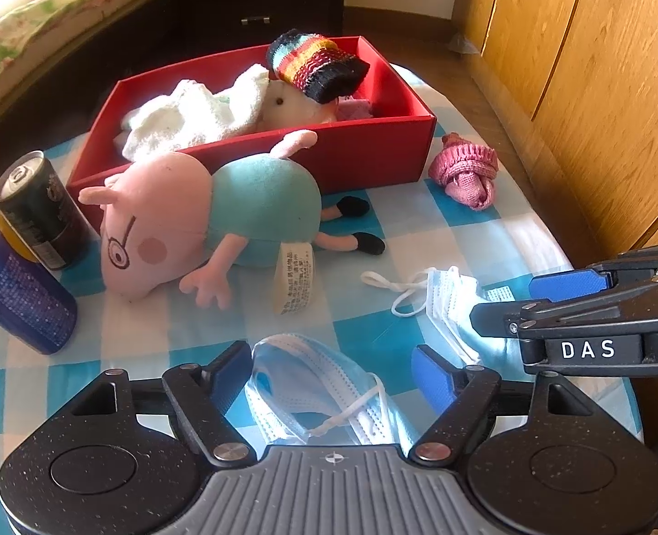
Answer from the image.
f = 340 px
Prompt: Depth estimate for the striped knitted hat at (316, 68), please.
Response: 23.3 cm

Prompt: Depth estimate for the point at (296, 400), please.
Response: 16.5 cm

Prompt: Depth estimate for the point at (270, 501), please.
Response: 4.7 cm

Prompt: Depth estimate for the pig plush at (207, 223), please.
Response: 18.7 cm

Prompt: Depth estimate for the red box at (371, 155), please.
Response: 25.1 cm

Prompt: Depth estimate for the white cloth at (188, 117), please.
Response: 24.3 cm

